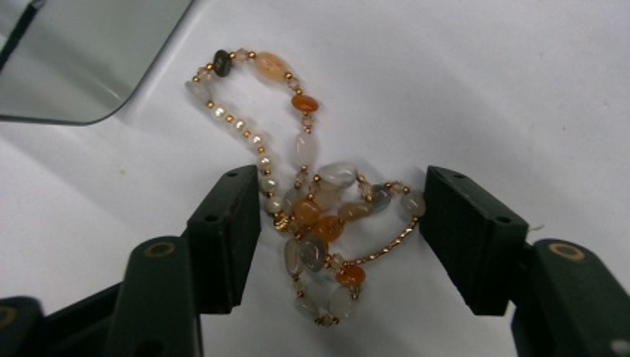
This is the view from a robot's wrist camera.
**Could you estimate how far the spot at pixel (89, 203) is from the camera? In cm, please. Format: JSON**
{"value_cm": 10.6}

**Estimate how far from the lens the spot at pixel (351, 131) is. In cm, please. Format: JSON**
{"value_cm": 10.4}

**Camera-to-spot at pixel (76, 268) range? In cm, please. Format: JSON**
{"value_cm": 10.8}

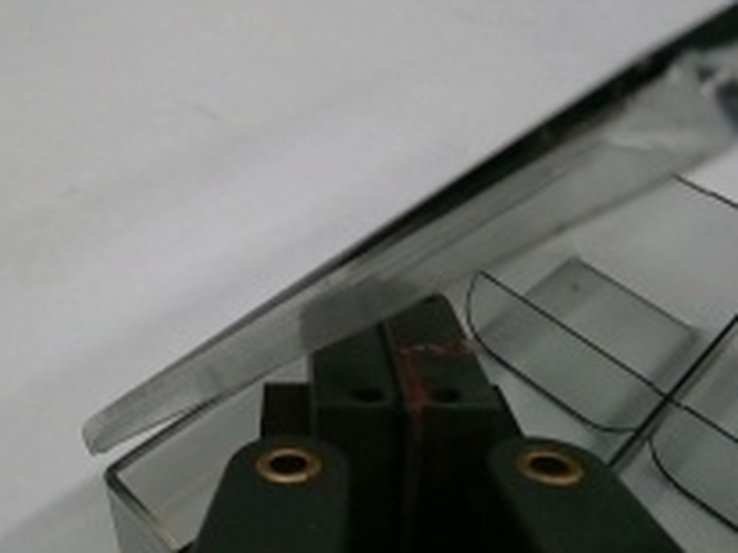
**Could you estimate how far the spot at pixel (37, 404) is from the camera? In cm, please. Format: JSON**
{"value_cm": 19.4}

**Estimate how far from the lens the spot at pixel (565, 330) is. In cm, please. Format: JSON**
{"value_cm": 24.2}

**Camera-to-spot at pixel (443, 62) range? In cm, please. Format: JSON**
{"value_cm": 36.0}

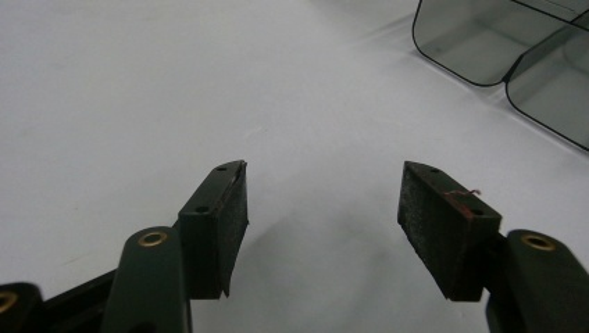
**Could you estimate how far the spot at pixel (97, 154) is from the camera? In cm, please. Format: JSON**
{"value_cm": 13.8}

**Estimate how far from the lens the spot at pixel (511, 163) is. In cm, please. Format: JSON**
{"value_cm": 13.6}

**Camera-to-spot at pixel (342, 65) range? In cm, please. Format: JSON**
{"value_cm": 17.7}

